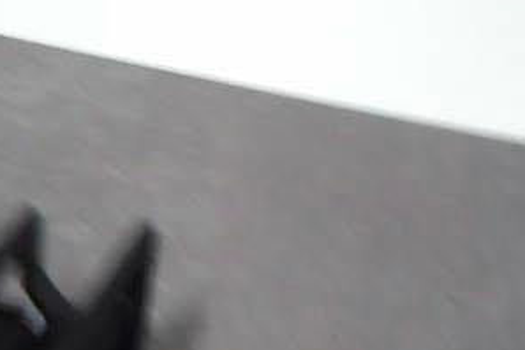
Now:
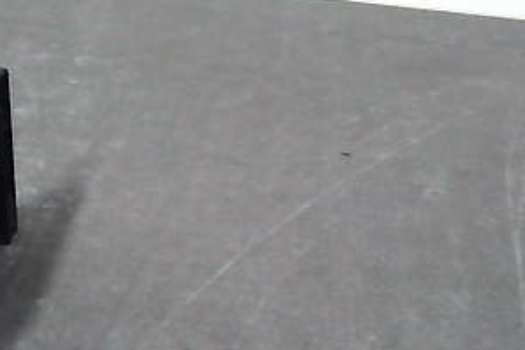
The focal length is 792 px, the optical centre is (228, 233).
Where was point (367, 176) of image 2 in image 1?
[477, 333]
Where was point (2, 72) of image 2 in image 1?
[146, 227]
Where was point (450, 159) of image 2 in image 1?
out of view
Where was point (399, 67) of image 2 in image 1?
[518, 211]
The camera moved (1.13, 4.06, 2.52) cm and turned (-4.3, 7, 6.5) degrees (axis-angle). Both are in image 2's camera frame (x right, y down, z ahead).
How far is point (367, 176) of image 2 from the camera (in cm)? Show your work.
In image 1: (477, 333)
Lens distortion: small
With the camera's turn undone = (477, 333) rotated by (4.3, -7, -6.5) degrees = (379, 249)
Disparity in y = 249 - 176 = 73 px
Pixels from centre = 249 - 233 = 16 px
Depth = (focal length * move down - pixels from centre * move ahead) / disparity = (792 * 4.06 - 16 * 2.52) / 73 = (3215.52 - 40.32) / 73 = 3175.2 / 73 = 43.5 cm
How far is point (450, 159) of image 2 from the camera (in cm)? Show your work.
In image 1: out of view, so can't triangulate
Estimated depth ≈ 46.5 cm
